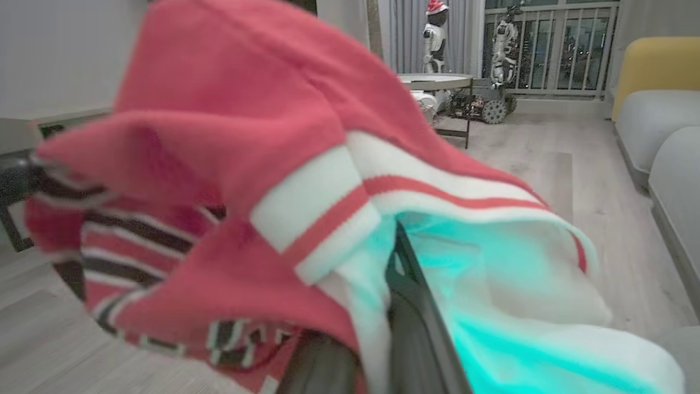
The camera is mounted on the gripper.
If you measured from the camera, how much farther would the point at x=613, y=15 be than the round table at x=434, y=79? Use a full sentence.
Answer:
Measured from the camera, the point at x=613, y=15 sits behind the round table at x=434, y=79 by 69 cm.
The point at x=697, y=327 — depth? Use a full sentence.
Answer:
From the lens, the point at x=697, y=327 is about 39 cm away.
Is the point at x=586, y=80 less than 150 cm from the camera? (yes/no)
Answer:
no
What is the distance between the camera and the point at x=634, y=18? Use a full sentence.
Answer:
The point at x=634, y=18 lies at roughly 261 cm from the camera.
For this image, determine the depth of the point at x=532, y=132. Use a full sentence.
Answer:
As far as I can tell, the point at x=532, y=132 is 259 cm from the camera.
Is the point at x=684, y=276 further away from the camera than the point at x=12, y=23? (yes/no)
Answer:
no
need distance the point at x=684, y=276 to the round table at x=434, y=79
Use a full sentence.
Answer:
Measured point to point, the point at x=684, y=276 and the round table at x=434, y=79 are 161 cm apart.
